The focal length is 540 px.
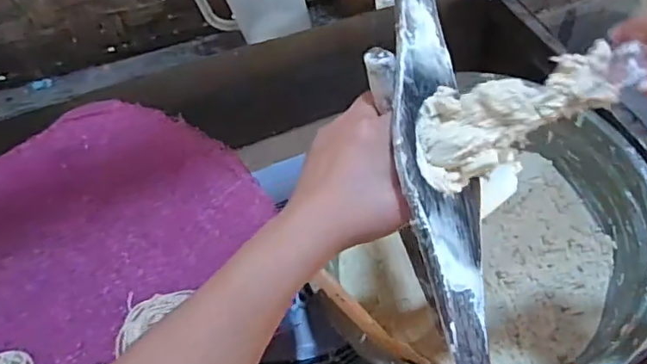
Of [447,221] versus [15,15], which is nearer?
[447,221]

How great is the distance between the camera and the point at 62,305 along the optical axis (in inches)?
21.41

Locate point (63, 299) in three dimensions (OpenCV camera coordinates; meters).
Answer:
(-0.225, 0.105, 0.548)

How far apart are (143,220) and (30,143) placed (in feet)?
0.519

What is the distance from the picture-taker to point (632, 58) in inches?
10.53

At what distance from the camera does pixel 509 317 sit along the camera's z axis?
61.3 cm

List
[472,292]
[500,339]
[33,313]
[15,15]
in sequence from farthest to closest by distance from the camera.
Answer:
1. [15,15]
2. [500,339]
3. [33,313]
4. [472,292]

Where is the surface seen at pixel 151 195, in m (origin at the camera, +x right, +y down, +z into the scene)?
(-0.168, 0.014, 0.604)

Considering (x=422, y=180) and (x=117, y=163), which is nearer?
(x=422, y=180)

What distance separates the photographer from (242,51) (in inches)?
29.98

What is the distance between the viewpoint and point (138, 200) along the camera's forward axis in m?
0.606

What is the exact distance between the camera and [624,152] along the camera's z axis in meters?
0.606

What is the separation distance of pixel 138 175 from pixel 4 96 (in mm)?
361

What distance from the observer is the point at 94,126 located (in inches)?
25.60

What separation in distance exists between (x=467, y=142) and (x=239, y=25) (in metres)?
0.607

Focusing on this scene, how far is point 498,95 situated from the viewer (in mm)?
284

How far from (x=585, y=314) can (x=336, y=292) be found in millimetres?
337

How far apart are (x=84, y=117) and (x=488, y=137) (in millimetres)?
505

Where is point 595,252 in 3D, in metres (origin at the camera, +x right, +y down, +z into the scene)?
(0.352, 0.092, 0.641)

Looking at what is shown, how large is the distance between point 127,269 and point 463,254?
369 millimetres

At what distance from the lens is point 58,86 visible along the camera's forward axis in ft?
2.885

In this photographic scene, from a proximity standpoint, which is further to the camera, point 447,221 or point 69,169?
point 69,169

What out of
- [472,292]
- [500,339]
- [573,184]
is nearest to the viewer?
[472,292]
